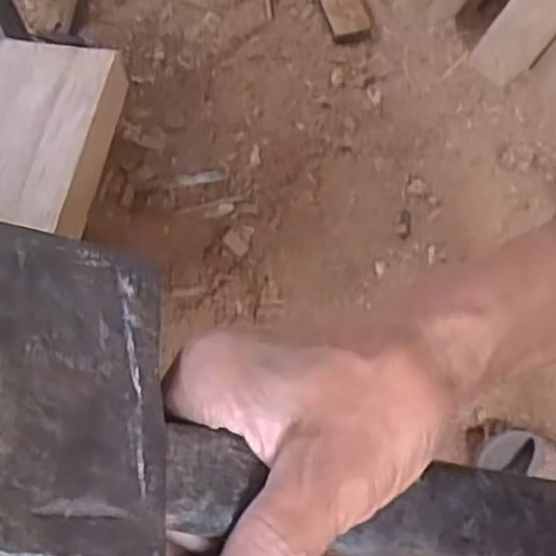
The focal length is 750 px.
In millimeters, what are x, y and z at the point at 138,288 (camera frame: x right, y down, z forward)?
(-51, 4, 274)

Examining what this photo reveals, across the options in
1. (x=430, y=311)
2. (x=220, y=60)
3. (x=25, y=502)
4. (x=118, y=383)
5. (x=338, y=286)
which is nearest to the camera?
(x=25, y=502)

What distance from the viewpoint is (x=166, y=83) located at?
4.454 feet

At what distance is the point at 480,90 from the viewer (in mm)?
1380

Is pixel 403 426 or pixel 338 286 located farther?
pixel 338 286

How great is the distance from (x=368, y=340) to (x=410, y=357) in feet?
0.048

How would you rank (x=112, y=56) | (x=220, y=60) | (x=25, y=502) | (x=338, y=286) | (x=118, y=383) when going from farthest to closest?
(x=220, y=60) > (x=338, y=286) > (x=112, y=56) > (x=118, y=383) > (x=25, y=502)

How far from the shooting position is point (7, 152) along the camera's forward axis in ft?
1.754

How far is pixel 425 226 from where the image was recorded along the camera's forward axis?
50.74 inches

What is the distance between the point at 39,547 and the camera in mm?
204

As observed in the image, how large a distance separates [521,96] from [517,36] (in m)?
0.108

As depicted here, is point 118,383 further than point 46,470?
Yes

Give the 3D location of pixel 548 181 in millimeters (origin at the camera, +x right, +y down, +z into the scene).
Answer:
(455, -167, 1323)

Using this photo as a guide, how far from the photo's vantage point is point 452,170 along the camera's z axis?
4.340 feet

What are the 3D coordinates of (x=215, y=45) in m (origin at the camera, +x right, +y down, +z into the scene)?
(-0.118, -0.444, 1.399)

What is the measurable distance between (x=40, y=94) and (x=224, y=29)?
0.881 m

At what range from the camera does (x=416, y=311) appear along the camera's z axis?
0.283 m

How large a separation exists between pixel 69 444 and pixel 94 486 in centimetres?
1.4

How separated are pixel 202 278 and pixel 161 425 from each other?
3.247 ft

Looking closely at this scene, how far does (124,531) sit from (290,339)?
0.088 metres

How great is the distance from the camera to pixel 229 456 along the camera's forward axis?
0.264 meters

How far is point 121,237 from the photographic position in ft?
4.196

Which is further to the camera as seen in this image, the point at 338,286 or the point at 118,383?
the point at 338,286
